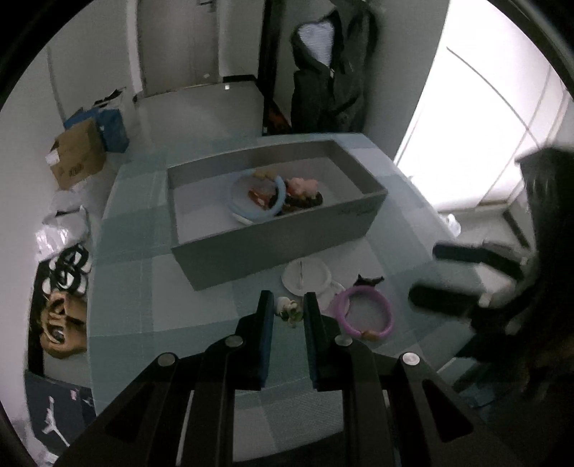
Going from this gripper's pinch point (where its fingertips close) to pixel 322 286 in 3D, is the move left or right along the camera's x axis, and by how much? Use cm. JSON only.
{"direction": "right", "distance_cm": 3.0}

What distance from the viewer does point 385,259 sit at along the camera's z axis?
0.693 feet

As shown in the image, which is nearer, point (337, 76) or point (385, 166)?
point (385, 166)

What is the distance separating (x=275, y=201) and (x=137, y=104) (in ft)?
7.887

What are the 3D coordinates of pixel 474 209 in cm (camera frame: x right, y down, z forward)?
(99.6, -18.6, 84.5)

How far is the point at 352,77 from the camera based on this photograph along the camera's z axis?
0.395 m

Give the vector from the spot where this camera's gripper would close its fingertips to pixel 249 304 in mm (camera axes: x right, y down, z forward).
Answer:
(-30, 13, 42)

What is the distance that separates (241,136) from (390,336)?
3.999 ft

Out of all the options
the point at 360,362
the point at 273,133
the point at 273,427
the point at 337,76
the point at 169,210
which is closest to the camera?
the point at 360,362

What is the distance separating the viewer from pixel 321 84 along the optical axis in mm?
431

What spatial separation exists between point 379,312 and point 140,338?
0.674 feet

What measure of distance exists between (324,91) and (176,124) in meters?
1.200

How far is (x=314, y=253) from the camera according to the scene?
0.208m

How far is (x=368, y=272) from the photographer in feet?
0.659

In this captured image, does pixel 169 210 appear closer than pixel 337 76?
Yes

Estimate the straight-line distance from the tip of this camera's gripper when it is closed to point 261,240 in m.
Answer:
0.049

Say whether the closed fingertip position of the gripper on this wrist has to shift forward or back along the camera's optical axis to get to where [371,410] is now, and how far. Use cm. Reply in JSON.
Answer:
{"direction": "back", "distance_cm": 8.6}

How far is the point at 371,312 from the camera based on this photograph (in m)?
0.176

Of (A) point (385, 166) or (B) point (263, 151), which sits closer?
(B) point (263, 151)

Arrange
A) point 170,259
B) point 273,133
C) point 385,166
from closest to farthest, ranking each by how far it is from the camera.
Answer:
1. point 170,259
2. point 385,166
3. point 273,133

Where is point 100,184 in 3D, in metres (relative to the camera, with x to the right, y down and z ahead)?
(-0.812, -0.266, 0.687)

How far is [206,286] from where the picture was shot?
0.570 feet

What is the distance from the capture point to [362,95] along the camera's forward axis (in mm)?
437

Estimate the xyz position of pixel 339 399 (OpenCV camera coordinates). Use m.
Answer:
(0.039, 0.115, 0.132)

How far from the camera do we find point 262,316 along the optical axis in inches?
3.65

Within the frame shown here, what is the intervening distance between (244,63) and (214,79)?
1.187 ft

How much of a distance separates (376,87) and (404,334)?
560 millimetres
